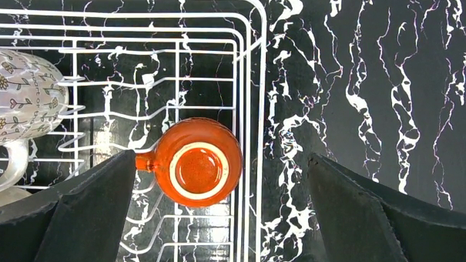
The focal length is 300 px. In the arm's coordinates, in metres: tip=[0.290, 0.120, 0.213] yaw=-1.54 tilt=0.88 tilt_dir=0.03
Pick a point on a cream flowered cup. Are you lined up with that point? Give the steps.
Cream flowered cup: pixel (20, 101)
Going straight down, the gripper lands at: (219, 144)
Gap right in the image ≈ -0.157 m
Gap up in the image ≈ 0.037 m
Image right, in the arm's axes = (cos(yaw), sin(yaw)) = (cos(-1.54), sin(-1.54)) = (0.031, -1.000)
Image up, in the arm's axes = (-sin(yaw), cos(yaw)) = (1.000, 0.031)
Move = gap right × image right + gap up × image up = -0.157 × (0.031, -1.000) + 0.037 × (1.000, 0.031) = (0.032, 0.158) m
Goal = tip + move = (0.290, 0.120) + (0.032, 0.158) = (0.322, 0.278) m
Length of the move = √(0.032² + 0.158²) = 0.161 m
Lined up (within 0.02 m)? 0.161 ≥ 0.02, so no
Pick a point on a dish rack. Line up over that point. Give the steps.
Dish rack: pixel (68, 28)
Going straight down, the gripper lands at: (219, 144)
Gap right in the image ≈ -0.158 m
Gap up in the image ≈ 0.119 m
Image right, in the arm's axes = (cos(yaw), sin(yaw)) = (cos(-1.54), sin(-1.54)) = (0.031, -1.000)
Image up, in the arm's axes = (-sin(yaw), cos(yaw)) = (1.000, 0.031)
Move = gap right × image right + gap up × image up = -0.158 × (0.031, -1.000) + 0.119 × (1.000, 0.031) = (0.114, 0.162) m
Goal = tip + move = (0.290, 0.120) + (0.114, 0.162) = (0.404, 0.282) m
Length of the move = √(0.114² + 0.162²) = 0.198 m
Already lined up (within 0.02 m)? 0.198 ≥ 0.02, so no
